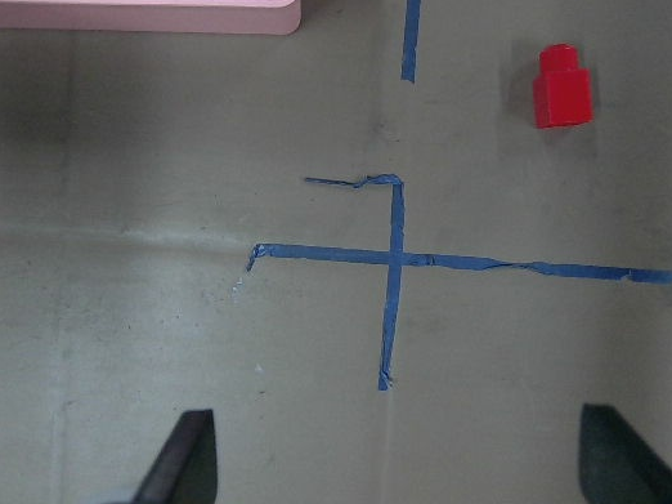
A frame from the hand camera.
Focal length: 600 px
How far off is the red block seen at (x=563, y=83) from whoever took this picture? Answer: The depth is 42cm.
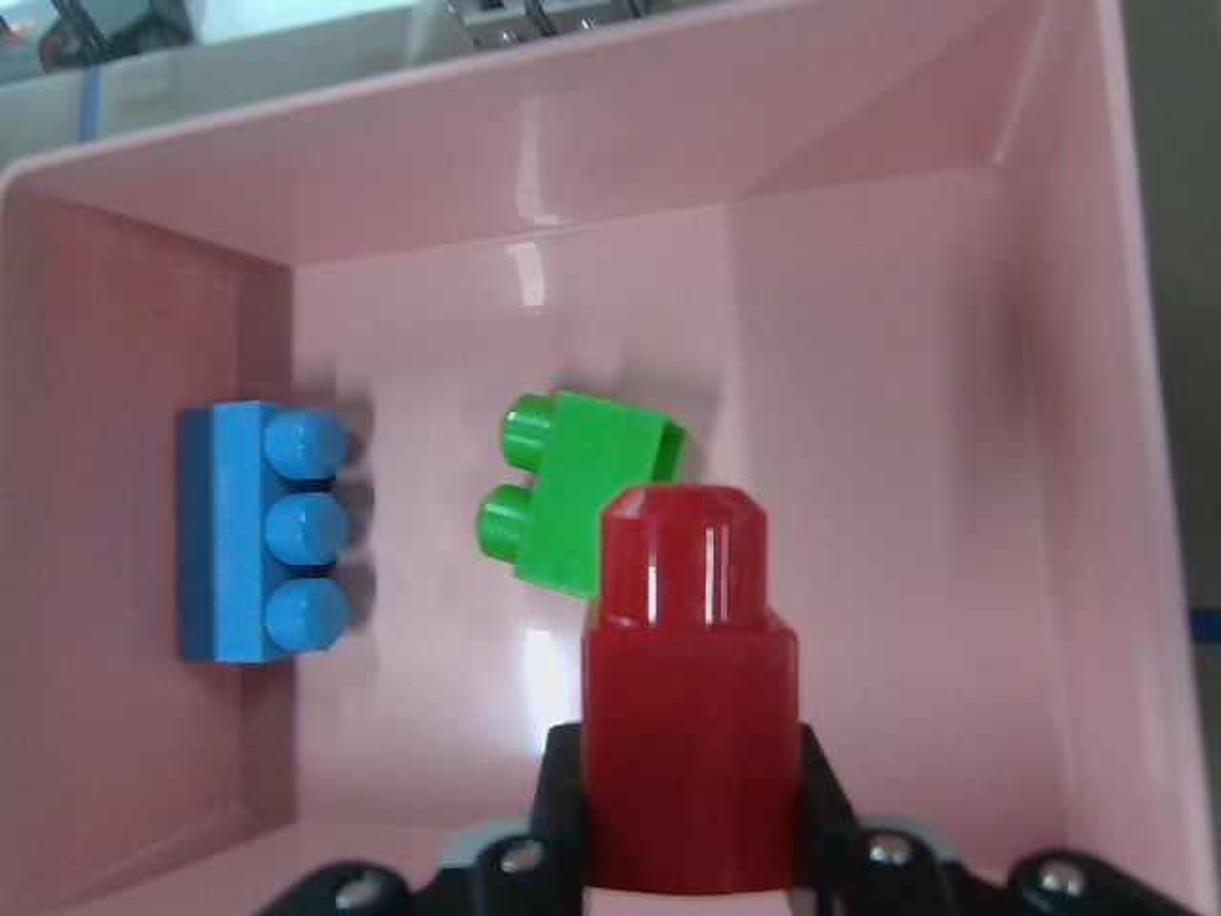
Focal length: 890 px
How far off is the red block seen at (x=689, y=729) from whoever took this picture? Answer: The depth is 13cm.
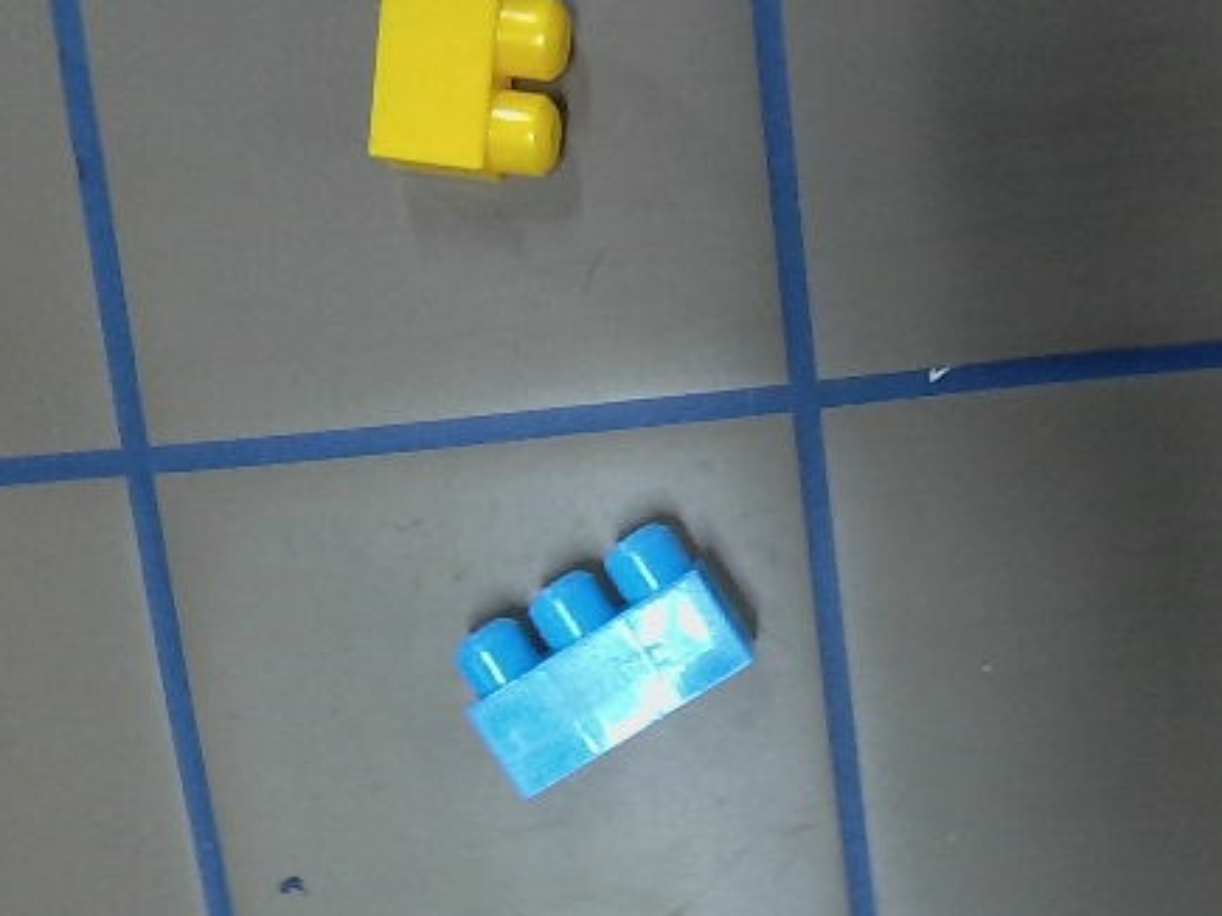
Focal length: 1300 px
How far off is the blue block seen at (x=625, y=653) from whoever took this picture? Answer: The depth is 44cm.
